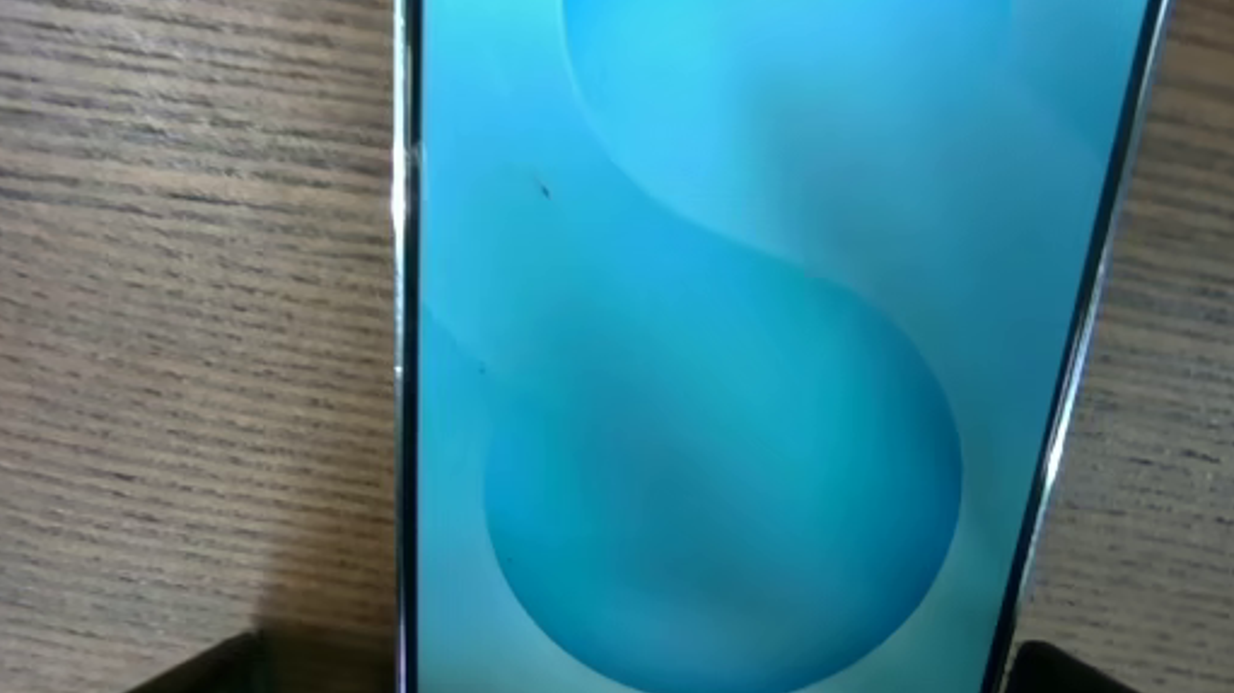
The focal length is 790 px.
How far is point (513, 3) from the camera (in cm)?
7.1
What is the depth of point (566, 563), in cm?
8.7
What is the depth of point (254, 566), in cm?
9.6
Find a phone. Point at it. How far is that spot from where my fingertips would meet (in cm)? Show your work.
Where the fingertips would meet: at (643, 683), depth ≈ 9.5 cm
Phone: at (759, 175), depth ≈ 7.6 cm
Ahead = object depth - fingertip depth = 7.6 - 9.5 = -1.9 cm
Right of the fingertips ≈ 1.1 cm
Down from the fingertips ≈ -5.6 cm
Distance = √(ahead² + right² + down²) = √((-1.9)² + 1.1² + (-5.6)²) = 6.0 cm
